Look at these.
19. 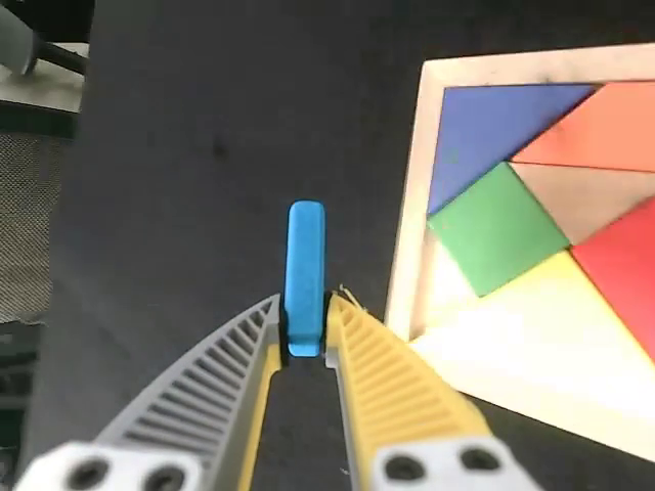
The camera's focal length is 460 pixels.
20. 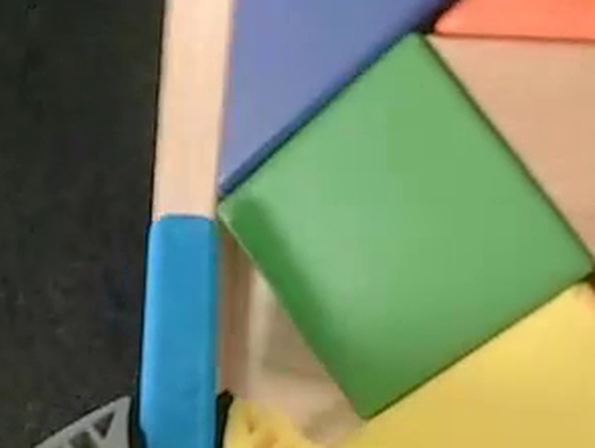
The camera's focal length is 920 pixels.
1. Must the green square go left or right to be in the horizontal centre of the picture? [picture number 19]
left
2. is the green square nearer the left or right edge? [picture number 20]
right
